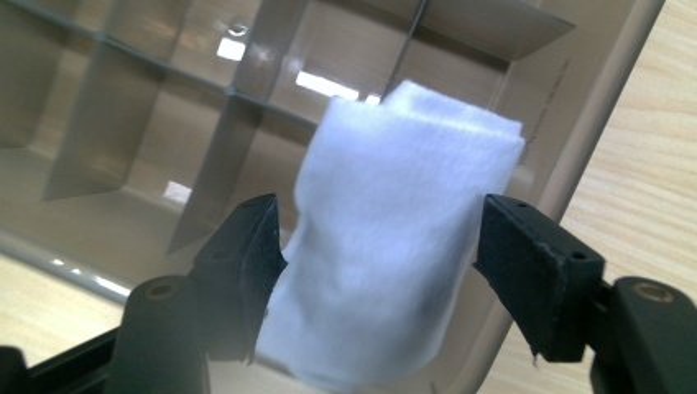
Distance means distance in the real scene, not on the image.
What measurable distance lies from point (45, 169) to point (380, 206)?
0.183m

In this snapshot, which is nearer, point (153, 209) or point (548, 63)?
point (548, 63)

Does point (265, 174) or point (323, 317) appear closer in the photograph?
point (323, 317)

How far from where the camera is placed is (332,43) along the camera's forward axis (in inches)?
7.37

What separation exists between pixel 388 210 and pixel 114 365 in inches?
2.74

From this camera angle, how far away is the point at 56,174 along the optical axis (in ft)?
0.505

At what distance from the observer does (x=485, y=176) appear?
9.9 centimetres

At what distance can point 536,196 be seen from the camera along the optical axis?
114 millimetres

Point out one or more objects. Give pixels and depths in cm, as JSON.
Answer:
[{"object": "white folded cloth", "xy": [395, 214], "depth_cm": 10.0}]

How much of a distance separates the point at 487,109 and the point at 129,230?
0.601 ft

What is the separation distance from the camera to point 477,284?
0.109 meters

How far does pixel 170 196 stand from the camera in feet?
0.653

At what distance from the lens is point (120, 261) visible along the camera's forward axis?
13.1 centimetres

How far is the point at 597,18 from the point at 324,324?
5.51 inches

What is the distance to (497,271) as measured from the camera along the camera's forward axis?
8.9 cm

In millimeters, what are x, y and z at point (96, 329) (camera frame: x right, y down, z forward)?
(-147, 77, 207)

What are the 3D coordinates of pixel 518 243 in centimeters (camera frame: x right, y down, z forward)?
(3.8, 1.1, 7.9)

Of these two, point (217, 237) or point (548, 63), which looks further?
point (548, 63)
